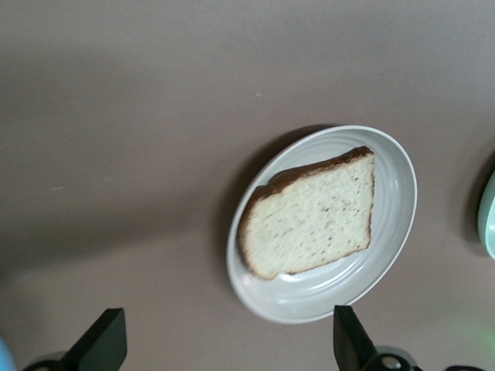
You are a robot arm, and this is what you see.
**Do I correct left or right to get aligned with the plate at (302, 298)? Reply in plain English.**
The plate at (302, 298) is positioned to the gripper's right.

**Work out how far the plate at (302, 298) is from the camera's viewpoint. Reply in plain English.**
From the lens, the plate at (302, 298) is about 35.2 cm away.

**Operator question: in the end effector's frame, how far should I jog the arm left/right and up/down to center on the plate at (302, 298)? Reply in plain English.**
To center the plate at (302, 298) on the tool axis, the gripper moves 5.8 cm to the right and 7.0 cm down.

